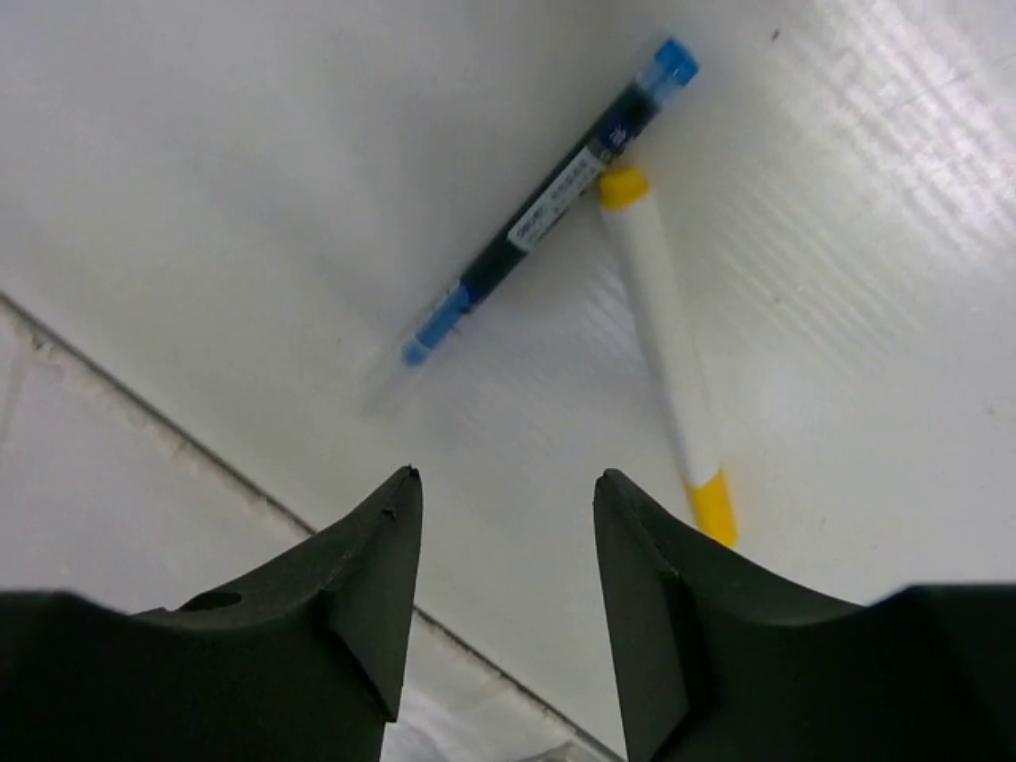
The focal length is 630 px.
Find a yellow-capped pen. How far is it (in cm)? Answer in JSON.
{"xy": [626, 199], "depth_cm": 14.7}
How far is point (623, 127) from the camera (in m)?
0.139
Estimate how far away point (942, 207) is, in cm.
13.6
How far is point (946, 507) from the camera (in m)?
0.175
